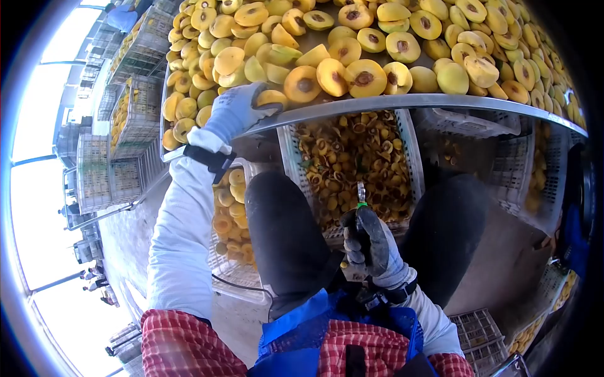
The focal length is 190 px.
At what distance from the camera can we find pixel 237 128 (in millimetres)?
283

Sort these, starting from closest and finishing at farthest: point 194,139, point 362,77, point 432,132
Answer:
point 194,139
point 362,77
point 432,132

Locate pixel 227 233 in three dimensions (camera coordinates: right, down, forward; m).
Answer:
(-0.315, 0.166, 0.780)

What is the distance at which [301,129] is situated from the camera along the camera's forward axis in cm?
57.8

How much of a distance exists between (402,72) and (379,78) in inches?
1.79

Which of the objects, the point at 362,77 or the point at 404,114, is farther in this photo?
the point at 404,114

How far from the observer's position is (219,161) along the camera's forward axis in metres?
0.299

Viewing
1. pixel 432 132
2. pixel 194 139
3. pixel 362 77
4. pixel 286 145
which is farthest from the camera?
pixel 432 132

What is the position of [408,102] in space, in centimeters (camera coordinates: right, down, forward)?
(17.0, -14.6, 24.3)

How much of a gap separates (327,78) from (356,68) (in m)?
0.057

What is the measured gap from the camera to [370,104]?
26.6 centimetres

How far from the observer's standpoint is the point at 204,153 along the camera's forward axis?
10.12 inches

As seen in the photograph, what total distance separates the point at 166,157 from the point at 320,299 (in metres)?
0.530

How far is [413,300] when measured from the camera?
241 millimetres

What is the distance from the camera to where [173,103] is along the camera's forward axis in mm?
404

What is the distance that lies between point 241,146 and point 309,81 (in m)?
0.640

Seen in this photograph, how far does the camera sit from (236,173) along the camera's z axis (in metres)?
0.645

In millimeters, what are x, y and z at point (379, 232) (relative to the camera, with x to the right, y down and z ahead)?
(112, 53, 252)

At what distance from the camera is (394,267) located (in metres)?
0.252

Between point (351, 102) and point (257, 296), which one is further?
point (257, 296)

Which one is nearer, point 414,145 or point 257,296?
point 414,145

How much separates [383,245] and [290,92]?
295 mm

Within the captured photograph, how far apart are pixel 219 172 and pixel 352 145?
1.327 ft
